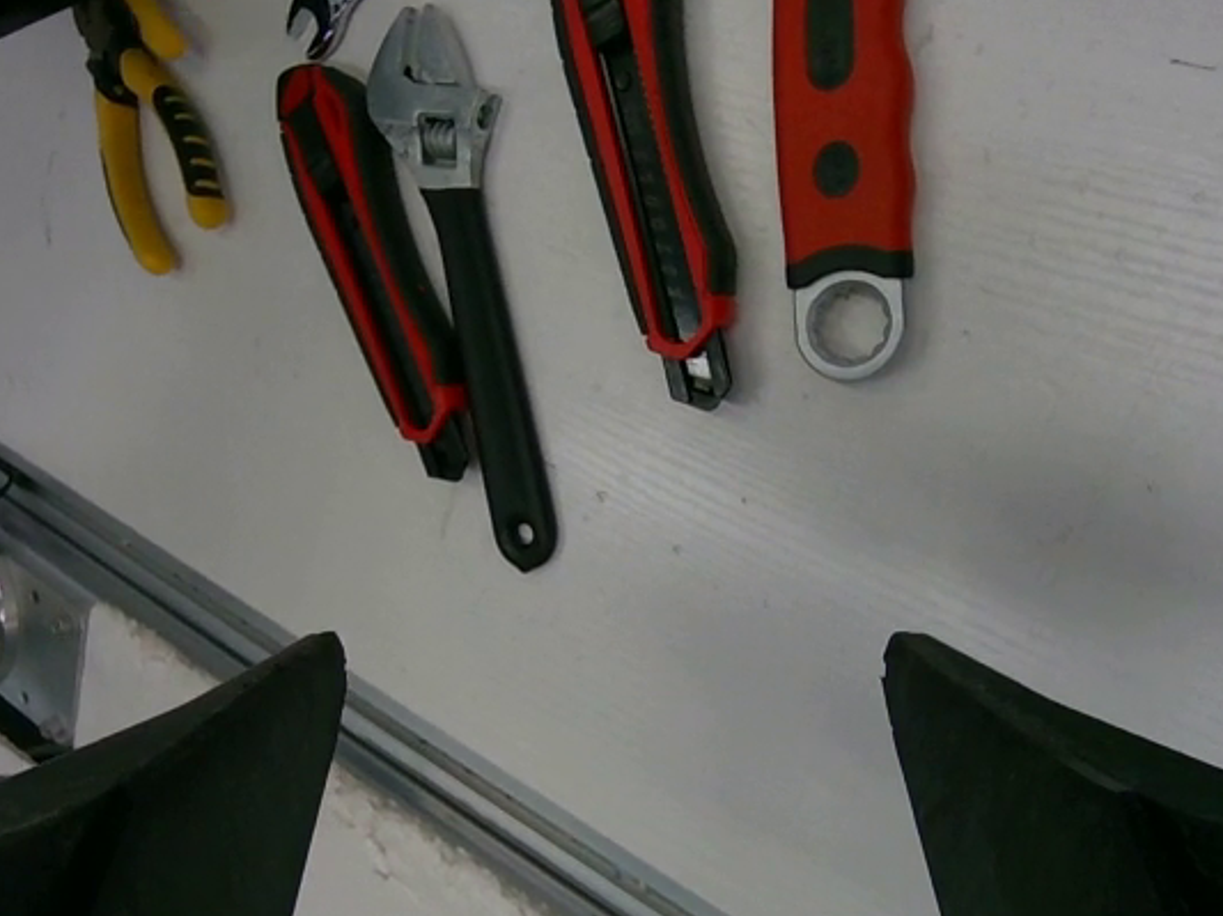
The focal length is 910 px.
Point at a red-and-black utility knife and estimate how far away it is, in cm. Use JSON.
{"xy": [618, 3], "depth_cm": 25.2}
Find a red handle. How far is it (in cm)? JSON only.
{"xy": [843, 65], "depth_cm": 22.8}
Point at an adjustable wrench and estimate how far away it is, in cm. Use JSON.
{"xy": [434, 115], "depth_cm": 29.7}
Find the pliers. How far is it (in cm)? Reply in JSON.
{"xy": [129, 30], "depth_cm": 36.4}
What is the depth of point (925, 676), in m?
0.128
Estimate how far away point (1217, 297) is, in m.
0.209
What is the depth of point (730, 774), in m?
0.289
